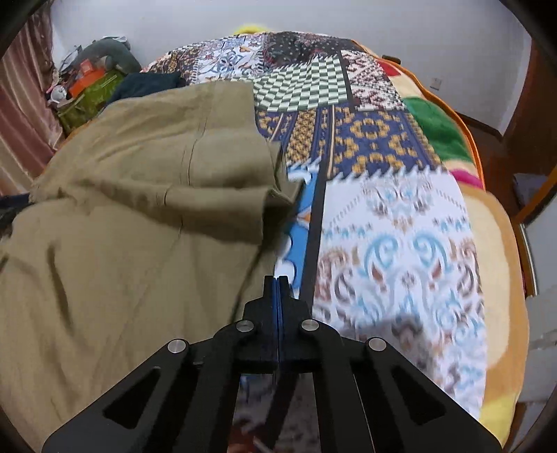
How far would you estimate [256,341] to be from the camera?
73 mm

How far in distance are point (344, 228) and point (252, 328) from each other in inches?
3.32

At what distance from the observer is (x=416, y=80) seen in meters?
0.22

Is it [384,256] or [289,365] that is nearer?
[289,365]

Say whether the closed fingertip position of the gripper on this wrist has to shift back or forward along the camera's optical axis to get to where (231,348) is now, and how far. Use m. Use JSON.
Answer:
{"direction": "back", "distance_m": 0.064}

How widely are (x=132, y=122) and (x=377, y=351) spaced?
26.7cm

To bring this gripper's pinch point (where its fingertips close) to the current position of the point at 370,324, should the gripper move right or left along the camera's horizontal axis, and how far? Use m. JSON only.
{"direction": "right", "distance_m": 0.047}

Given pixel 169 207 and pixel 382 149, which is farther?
pixel 382 149

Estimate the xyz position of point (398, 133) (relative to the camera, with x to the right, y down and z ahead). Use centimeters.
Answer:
(12.6, -9.7, 17.2)

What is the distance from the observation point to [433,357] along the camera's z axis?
0.07 meters

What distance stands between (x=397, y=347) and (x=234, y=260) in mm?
106

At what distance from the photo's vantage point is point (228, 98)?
0.809 feet

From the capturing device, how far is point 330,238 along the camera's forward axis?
131 millimetres

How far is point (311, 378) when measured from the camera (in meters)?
0.09

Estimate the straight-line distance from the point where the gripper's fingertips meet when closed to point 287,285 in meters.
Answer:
0.02

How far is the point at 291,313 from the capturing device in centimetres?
8.8

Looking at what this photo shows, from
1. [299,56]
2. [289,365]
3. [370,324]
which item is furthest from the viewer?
[299,56]

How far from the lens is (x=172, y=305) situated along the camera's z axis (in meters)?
0.11

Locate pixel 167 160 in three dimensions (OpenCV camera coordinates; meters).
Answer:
(-0.085, -0.058, 0.154)

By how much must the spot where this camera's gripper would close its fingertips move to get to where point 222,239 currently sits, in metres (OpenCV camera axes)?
(-0.034, -0.031, 0.010)

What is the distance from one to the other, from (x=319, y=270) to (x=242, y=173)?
0.281 feet

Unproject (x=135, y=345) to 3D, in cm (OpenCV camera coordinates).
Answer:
(-8.1, 6.7, 9.5)

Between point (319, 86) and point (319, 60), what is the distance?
115 mm

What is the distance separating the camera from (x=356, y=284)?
106 mm

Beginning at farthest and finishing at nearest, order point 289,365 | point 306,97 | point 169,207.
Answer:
point 306,97 > point 169,207 > point 289,365

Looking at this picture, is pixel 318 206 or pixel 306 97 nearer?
pixel 318 206
